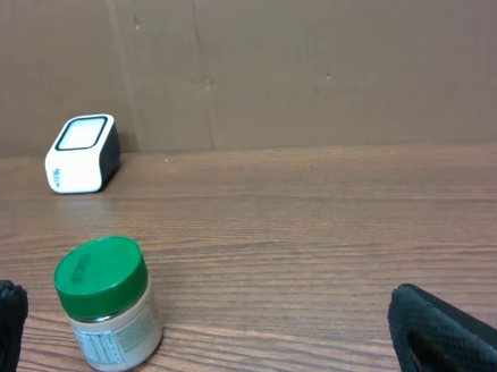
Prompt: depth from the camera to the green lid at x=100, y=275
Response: About 0.263 metres.

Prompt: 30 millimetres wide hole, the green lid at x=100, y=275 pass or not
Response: Nope.

